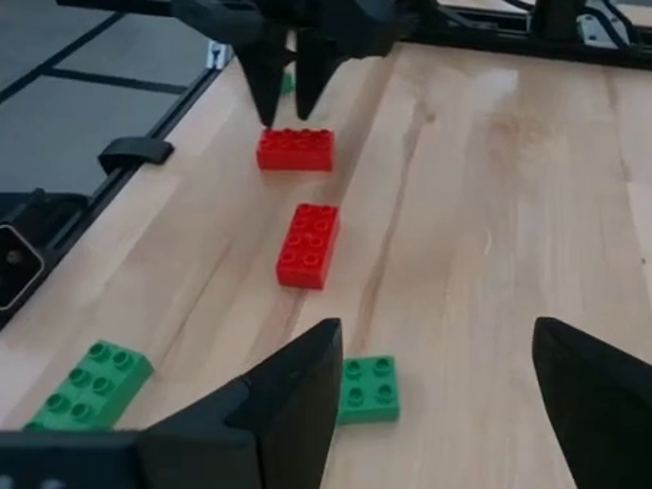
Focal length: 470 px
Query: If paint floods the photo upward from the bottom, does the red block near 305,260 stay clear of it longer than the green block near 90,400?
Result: yes
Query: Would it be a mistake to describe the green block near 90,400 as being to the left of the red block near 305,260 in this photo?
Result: no
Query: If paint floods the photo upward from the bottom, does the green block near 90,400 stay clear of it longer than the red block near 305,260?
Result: no
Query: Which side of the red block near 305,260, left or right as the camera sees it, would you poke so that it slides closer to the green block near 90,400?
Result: right
